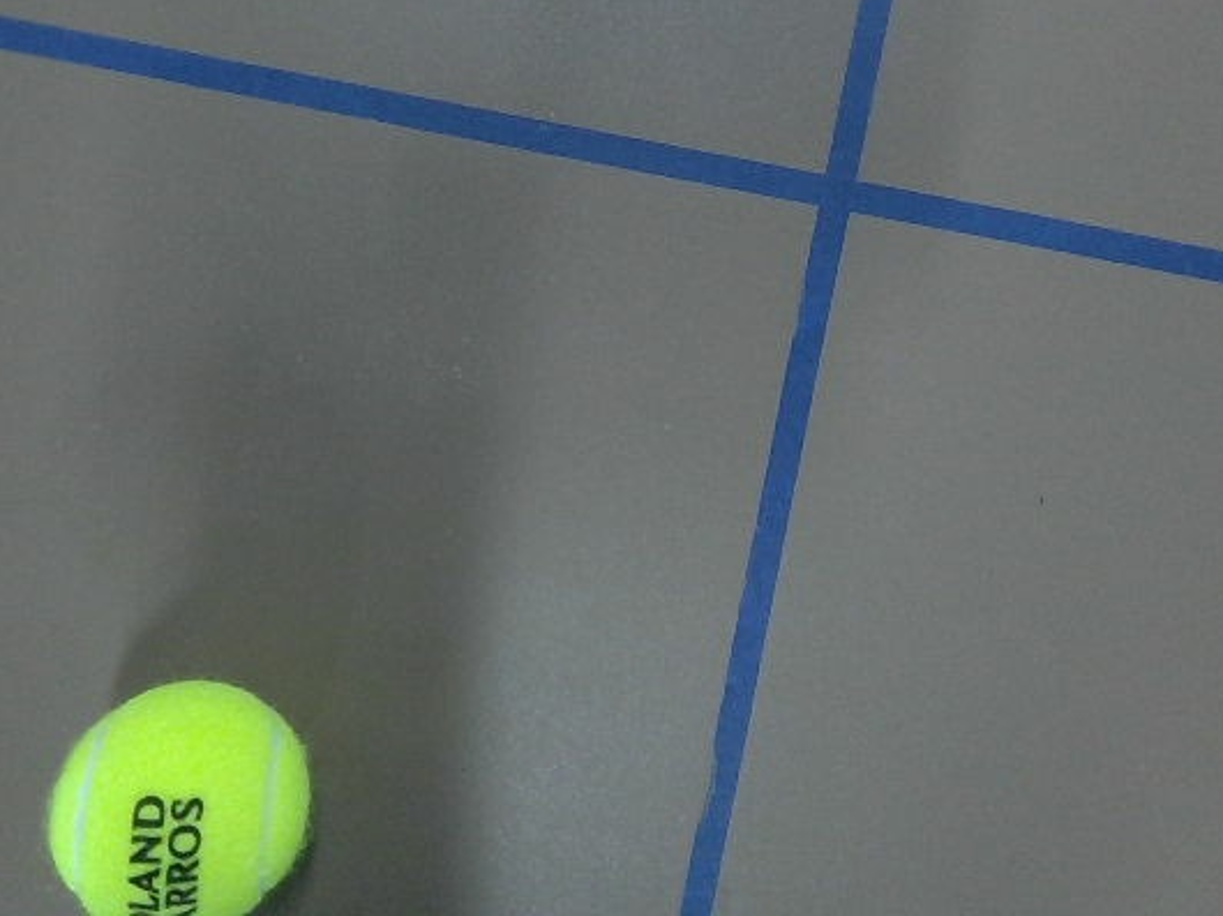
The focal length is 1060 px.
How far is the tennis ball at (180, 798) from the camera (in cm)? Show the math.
Real span ≈ 6.7 cm
Edges: (51, 798), (308, 798)
Apparent span = 308 - 51 = 257 px
Distance from the camera = focal length · real span / apparent span = 1060 · 6.7 / 257 = 27.6 cm
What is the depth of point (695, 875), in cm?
34.3
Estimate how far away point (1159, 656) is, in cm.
34.4
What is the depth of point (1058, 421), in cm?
34.1
